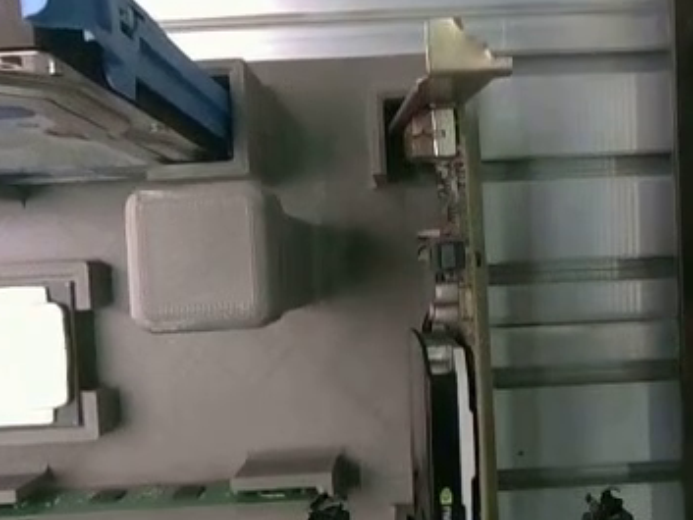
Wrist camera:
Query: Please report the distance between the lens and the black cooler near (444, 503). Roughly is fine.
Result: About 0.21 meters.
Query: What's the camera depth reading for the silver bracket near (452, 69)? Roughly is fine.
Result: About 0.17 meters.
Query: Is pixel (479, 326) farther from the camera than pixel (540, 12)? Write 1 for yes and 0 for no.
Result: 0
Query: Estimate the camera's range to pixel (556, 456). Roughly is fine.
Result: About 0.29 meters.
